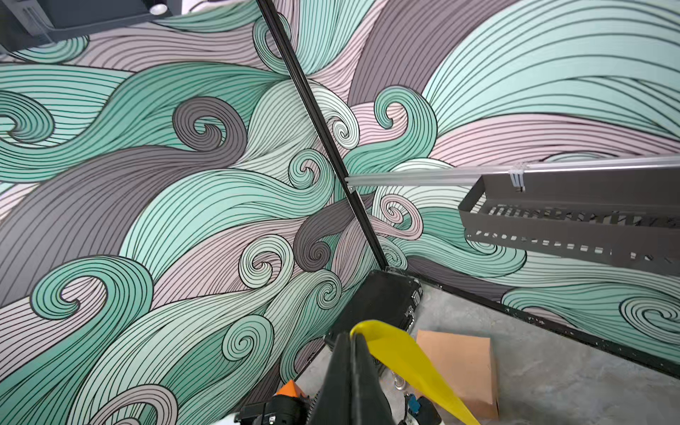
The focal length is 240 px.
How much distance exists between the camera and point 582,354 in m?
0.509

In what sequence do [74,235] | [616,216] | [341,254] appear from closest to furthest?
[616,216] → [74,235] → [341,254]

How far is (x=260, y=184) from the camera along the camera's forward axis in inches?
27.91

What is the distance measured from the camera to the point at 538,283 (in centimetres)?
56.0

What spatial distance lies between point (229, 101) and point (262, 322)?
60.6cm

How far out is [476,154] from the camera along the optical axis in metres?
0.502

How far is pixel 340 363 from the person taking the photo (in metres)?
0.076

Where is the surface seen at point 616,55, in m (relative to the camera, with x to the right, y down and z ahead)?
(0.347, -0.186, 0.305)

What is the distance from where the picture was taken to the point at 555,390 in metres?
0.481

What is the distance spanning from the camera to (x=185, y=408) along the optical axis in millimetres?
619

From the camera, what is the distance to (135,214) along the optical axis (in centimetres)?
53.3

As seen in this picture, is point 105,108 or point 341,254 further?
point 341,254

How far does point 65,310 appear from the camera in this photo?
476 millimetres

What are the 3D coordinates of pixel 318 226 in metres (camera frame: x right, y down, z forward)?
(-0.095, 0.055, 0.845)

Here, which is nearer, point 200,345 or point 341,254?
point 200,345

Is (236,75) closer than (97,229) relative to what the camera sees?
No

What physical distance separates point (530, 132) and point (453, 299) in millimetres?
521

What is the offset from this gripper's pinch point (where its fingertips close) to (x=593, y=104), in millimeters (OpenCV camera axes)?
(356, -193, 249)

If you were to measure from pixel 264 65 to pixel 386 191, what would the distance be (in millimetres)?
500

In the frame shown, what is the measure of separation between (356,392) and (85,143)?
691mm

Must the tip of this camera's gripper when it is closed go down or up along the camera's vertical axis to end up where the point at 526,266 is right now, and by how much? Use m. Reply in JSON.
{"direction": "down", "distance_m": 0.073}

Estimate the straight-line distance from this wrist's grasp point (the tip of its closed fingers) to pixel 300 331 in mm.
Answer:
818

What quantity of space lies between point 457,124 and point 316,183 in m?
0.475

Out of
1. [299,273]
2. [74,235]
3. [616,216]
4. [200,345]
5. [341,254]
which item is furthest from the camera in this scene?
[341,254]

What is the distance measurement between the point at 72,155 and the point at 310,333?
75.8 centimetres

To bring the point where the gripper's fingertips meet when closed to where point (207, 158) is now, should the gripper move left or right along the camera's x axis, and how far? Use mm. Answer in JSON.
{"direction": "left", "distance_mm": 359}

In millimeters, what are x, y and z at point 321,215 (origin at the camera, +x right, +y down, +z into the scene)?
(-87, 19, 850)
